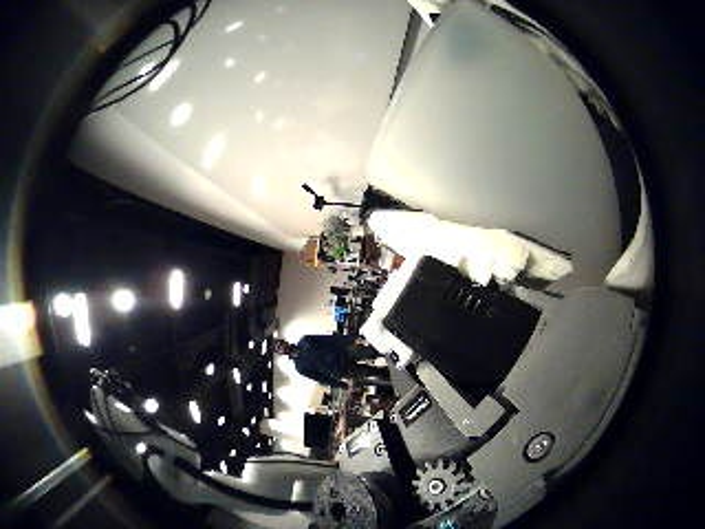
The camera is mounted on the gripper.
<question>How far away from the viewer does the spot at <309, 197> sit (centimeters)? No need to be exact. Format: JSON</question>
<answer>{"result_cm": 132}</answer>
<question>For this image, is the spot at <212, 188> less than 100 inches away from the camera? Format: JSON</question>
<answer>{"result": true}</answer>
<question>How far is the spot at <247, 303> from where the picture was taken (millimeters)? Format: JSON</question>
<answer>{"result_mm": 4656}</answer>
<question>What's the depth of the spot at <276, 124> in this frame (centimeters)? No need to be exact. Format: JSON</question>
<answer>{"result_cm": 58}</answer>
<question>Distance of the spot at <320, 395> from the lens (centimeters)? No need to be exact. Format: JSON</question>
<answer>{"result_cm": 490}</answer>
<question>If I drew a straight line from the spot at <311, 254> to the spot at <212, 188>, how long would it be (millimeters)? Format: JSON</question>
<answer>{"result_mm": 1564}</answer>
